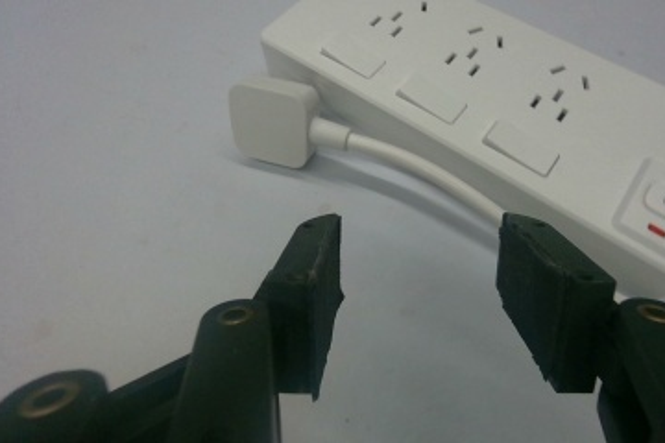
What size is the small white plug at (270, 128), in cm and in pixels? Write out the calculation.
Actual size ≈ 3.6 cm
Endpoints: (267, 160), (276, 80)
Size in the image = √((276 − 267)² + (160 − 80)²) = 81 px
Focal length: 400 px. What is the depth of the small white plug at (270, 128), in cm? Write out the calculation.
Distance from the camera = focal length × actual size / size in the image = 400 × 3.6 / 81 = 17.8 cm
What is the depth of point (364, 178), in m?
0.188
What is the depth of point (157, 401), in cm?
6.3
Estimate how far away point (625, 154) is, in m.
0.162
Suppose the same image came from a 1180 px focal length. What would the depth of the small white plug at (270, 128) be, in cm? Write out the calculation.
Distance from the camera = focal length × actual size / size in the image = 1180 × 3.6 / 81 = 52.4 cm
